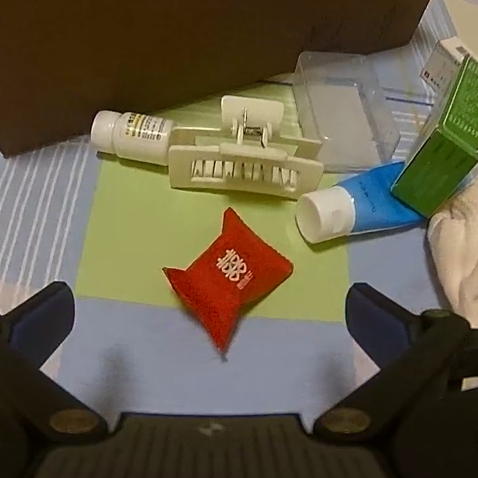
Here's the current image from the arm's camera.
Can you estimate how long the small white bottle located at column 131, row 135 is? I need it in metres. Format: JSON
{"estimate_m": 0.047}
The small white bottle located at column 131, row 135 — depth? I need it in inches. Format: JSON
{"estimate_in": 10.3}
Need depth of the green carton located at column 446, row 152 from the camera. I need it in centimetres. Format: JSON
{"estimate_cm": 22.6}
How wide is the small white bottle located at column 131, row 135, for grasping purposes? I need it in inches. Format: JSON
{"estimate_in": 1.1}
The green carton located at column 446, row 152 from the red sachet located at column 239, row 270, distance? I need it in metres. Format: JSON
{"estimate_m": 0.127}
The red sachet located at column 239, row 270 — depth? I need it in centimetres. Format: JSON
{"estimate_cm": 21.9}
